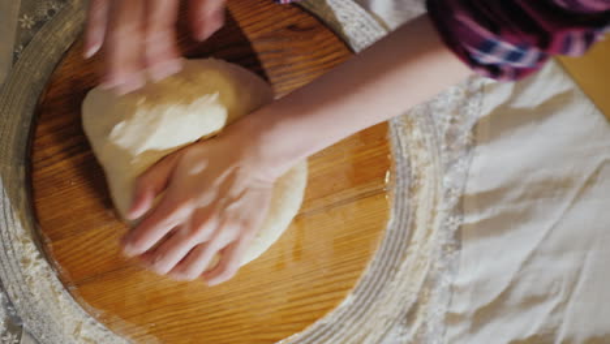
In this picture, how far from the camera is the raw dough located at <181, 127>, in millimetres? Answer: about 715 millimetres
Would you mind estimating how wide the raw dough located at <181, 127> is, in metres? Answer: about 0.230 metres
